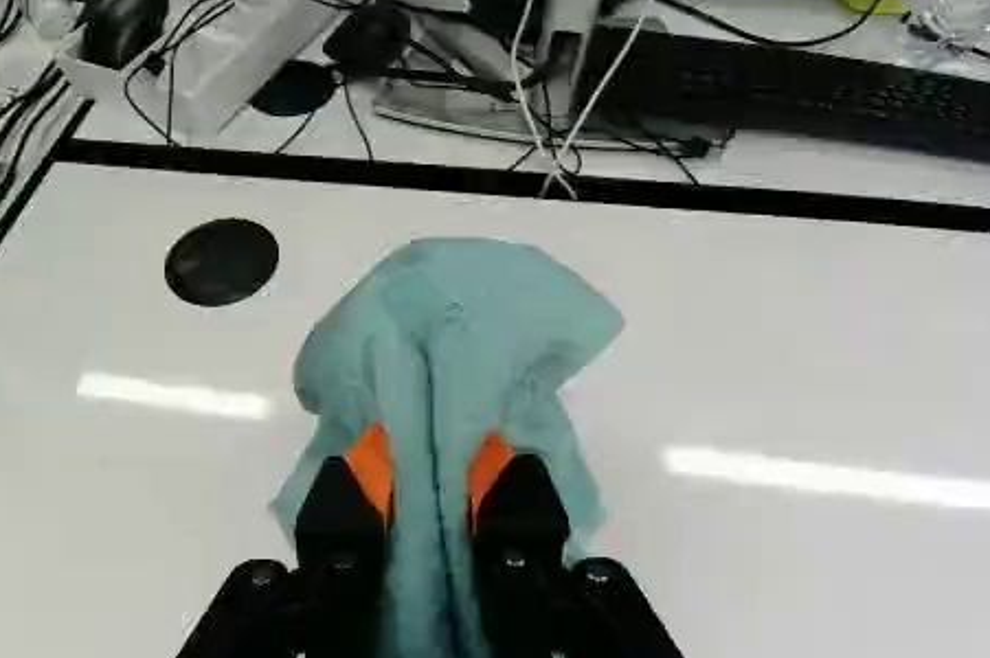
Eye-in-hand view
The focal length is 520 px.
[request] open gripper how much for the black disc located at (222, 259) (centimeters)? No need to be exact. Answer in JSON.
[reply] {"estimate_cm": 9}
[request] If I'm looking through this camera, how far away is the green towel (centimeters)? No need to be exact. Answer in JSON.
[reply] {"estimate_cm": 14}
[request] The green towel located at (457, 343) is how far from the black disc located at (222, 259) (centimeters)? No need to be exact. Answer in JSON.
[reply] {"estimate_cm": 34}
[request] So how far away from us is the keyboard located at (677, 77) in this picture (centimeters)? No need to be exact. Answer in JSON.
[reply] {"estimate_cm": 50}
